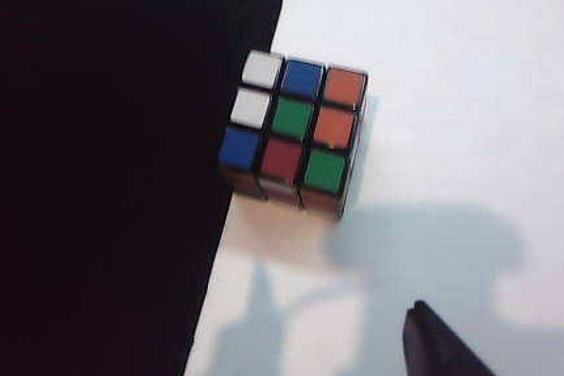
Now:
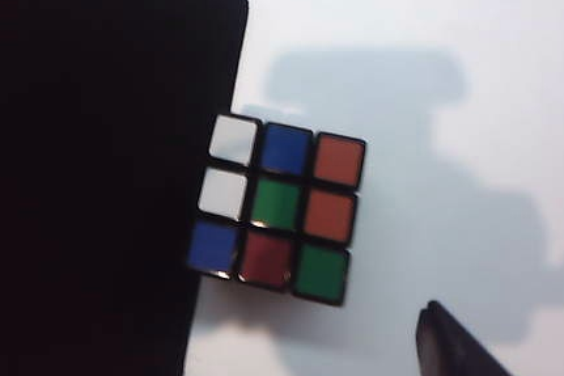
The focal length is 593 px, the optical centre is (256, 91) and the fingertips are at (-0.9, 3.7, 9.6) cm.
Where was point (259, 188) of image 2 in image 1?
[279, 105]
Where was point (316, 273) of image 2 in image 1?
[321, 169]
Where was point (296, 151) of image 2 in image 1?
[310, 80]
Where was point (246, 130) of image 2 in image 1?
[272, 64]
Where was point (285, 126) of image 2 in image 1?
[303, 63]
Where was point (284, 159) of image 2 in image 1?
[300, 85]
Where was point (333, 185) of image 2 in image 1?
[338, 105]
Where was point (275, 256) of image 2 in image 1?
[289, 156]
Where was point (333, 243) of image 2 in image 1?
[336, 148]
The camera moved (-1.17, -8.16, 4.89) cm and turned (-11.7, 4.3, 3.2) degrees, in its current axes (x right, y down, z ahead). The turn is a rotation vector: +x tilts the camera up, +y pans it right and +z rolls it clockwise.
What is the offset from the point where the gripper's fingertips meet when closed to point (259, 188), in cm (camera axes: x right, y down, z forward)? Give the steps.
Match in image 1: (279, 105)
Lens distortion: small
With the camera's turn undone = (279, 105) rotated by (11.7, -4.3, -3.2) degrees = (232, -17)
Shift in y = -17 - 188 = -205 px
Pixels from centre = -17 - 91 = -108 px
Depth = (focal length × move down - pixels from centre × move ahead) / shift = (593 × (-8.16) - (-108) × 4.89) / (-205) = (-4838.88 - (-528.12)) / (-205) = -4310.76 / (-205) = 21.0 cm
Right of the camera = (x - centre x) × depth / focal length = (259 - 256) × 21.0 / 593 = 0.1 cm
Down from the camera = (y - centre y) × depth / focal length = (188 - 91) × 21.0 / 593 = 3.4 cm
From the fingertips = (right, down, depth) - fingertips = (0.1, 3.4, 21.0) - (-0.9, 3.7, 9.6) = (1.0, -0.3, 11.4) cm
Would the fingertips close on that exact spot? no
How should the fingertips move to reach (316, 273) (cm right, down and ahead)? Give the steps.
Match in image 1: (321, 169)
Lens distortion: small
With the camera's turn undone = (321, 169) rotated by (11.7, -4.3, -3.2) degrees = (277, 45)
Shift in y = 45 - 273 = -228 px
Pixels from centre = 45 - 91 = -46 px
Depth = (focal length × move down - pixels from centre × move ahead) / shift = (593 × (-8.16) - (-46) × 4.89) / (-228) = (-4838.88 - (-224.94)) / (-228) = -4613.94 / (-228) = 20.2 cm
Right of the camera = (x - centre x) × depth / focal length = (316 - 256) × 20.2 / 593 = 2.0 cm
Down from the camera = (y - centre y) × depth / focal length = (273 - 91) × 20.2 / 593 = 6.2 cm
From the fingertips = (right, down, depth) - fingertips = (2.0, 6.2, 20.2) - (-0.9, 3.7, 9.6) = (2.9, 2.5, 10.6) cm
Would the fingertips close on that exact spot? no
